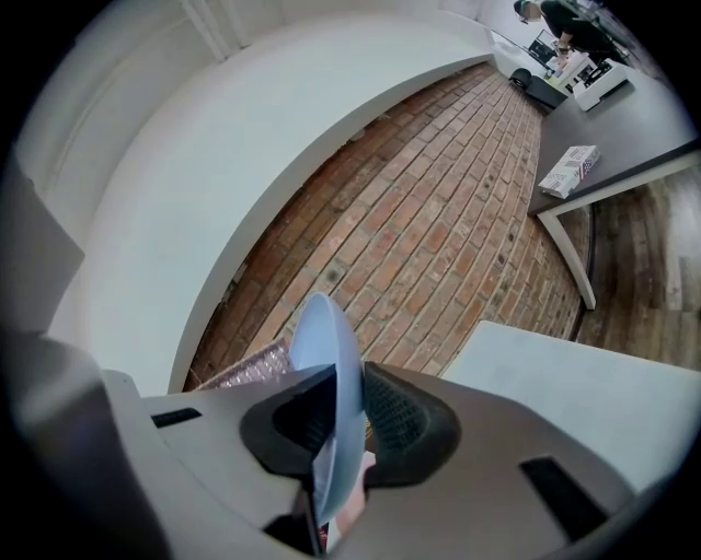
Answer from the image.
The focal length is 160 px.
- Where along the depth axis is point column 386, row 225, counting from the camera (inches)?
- Close to 18.3 inches.
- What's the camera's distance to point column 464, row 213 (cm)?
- About 46.6 centimeters from the camera.
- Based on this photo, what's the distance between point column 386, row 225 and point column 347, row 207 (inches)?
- I get 4.9 inches.
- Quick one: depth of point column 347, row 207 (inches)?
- It's 18.3 inches away.
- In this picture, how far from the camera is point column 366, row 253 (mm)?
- I'd estimate 460 millimeters.
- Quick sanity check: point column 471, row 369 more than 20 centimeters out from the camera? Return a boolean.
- true
